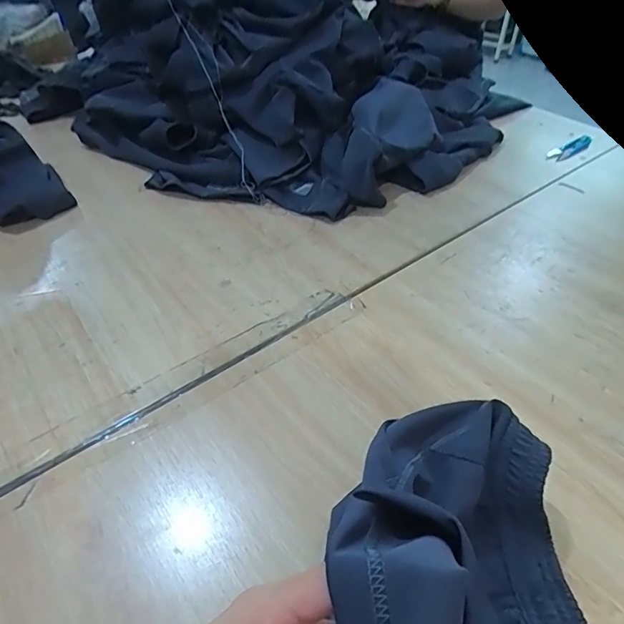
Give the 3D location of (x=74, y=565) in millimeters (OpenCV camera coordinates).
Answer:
(-182, 194, 358)

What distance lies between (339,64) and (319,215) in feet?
1.009

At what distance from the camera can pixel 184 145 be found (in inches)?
30.38

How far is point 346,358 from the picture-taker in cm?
50.2

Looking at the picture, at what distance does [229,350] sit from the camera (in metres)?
0.510

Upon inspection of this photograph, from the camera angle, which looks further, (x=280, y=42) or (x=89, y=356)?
(x=280, y=42)

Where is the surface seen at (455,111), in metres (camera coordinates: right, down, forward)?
(0.272, -0.379, 0.885)

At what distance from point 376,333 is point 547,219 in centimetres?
36.5

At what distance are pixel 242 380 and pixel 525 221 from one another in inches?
19.21

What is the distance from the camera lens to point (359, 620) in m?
0.181

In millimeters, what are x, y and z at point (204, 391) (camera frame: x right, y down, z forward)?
(-109, 80, 475)

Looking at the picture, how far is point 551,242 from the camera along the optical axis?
2.149 ft

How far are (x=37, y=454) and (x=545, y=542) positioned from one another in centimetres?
42.9

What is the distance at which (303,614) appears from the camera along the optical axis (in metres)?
0.188

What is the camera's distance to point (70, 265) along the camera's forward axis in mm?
629

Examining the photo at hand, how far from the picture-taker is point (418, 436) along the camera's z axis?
344mm

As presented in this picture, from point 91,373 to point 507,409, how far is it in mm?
403

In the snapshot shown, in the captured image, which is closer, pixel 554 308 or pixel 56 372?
pixel 56 372

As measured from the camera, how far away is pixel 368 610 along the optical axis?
0.589 feet

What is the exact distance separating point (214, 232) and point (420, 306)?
12.27 inches

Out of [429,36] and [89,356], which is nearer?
[89,356]

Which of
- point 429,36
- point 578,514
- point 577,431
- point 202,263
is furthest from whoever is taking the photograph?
point 429,36

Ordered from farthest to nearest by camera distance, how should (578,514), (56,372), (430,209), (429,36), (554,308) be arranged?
(429,36)
(430,209)
(554,308)
(56,372)
(578,514)
